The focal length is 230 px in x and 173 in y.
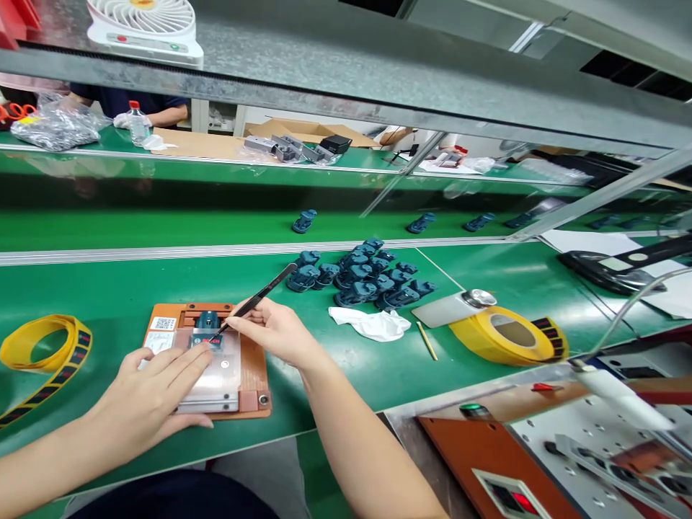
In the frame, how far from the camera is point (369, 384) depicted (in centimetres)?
43.0

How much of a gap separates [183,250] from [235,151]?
738mm

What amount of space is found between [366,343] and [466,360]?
0.656ft

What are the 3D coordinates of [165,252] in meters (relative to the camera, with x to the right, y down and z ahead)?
(-0.395, -0.020, 0.418)

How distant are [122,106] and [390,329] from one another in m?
1.41

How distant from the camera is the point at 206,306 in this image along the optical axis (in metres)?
0.31

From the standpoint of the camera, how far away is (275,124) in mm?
1551

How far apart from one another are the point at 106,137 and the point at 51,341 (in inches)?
48.83

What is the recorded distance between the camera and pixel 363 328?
48.3 centimetres

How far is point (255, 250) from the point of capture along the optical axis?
1.707ft

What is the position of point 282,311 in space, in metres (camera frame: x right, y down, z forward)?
(-0.074, 0.085, 0.278)

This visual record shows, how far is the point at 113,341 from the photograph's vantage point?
0.822 ft

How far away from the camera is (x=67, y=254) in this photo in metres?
0.30

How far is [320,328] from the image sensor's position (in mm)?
450

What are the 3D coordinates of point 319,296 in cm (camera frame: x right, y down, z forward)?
(-5.5, 10.4, 50.8)

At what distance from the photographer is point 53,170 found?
2.800ft

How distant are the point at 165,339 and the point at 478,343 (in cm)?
56.9
